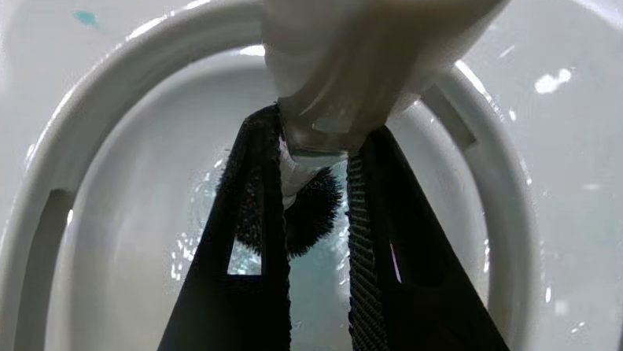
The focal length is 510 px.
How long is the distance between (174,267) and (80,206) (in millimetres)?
99

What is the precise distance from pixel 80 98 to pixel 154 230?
139 millimetres

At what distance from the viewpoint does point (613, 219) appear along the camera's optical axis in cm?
28.9

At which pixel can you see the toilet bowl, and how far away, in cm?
(549, 82), 29.3 cm

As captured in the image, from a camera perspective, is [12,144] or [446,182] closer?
[12,144]

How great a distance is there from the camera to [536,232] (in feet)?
0.941

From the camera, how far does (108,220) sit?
35.6cm

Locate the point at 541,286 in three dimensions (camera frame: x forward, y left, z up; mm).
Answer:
(284, -122, -58)

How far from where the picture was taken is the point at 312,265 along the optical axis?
413mm

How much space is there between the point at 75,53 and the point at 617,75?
308 millimetres

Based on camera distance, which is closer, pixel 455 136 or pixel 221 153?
pixel 455 136

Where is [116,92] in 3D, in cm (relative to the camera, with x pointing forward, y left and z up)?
(30.7, 12.2, 5.2)

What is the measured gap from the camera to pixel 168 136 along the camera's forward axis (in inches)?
14.49

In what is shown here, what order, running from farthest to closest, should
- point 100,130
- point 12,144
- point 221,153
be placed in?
1. point 221,153
2. point 100,130
3. point 12,144

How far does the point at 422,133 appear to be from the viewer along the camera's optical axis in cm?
35.5

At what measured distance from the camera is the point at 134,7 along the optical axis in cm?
28.5

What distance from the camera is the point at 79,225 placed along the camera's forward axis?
1.087 ft

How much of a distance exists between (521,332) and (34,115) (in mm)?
295
